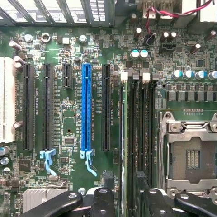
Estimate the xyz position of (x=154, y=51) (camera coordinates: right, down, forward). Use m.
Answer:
(0.051, -0.063, 0.195)

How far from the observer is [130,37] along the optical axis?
19.6cm

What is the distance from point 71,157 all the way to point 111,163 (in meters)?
0.04

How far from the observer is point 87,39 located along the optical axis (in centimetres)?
19.6

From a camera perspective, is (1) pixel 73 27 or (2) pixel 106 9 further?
(1) pixel 73 27

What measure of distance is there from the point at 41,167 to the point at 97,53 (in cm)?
13.7

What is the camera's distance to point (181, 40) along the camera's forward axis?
19.5 centimetres

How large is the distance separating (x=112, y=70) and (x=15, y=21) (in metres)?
0.11

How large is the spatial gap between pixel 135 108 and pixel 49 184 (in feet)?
0.41

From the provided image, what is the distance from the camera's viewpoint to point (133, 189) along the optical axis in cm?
19.0

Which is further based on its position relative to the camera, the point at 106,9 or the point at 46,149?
the point at 46,149

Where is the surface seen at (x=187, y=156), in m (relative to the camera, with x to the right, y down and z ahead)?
(0.087, 0.052, 0.191)

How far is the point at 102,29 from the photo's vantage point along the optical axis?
0.20m

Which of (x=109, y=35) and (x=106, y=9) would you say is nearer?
(x=106, y=9)

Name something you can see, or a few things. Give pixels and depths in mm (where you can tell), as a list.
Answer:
- open CPU socket [194, 156]: 191 mm
- ram [124, 135]

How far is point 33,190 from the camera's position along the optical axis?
0.19 meters

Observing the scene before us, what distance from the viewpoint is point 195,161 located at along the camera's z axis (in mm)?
191

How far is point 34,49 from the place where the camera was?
19.7 centimetres
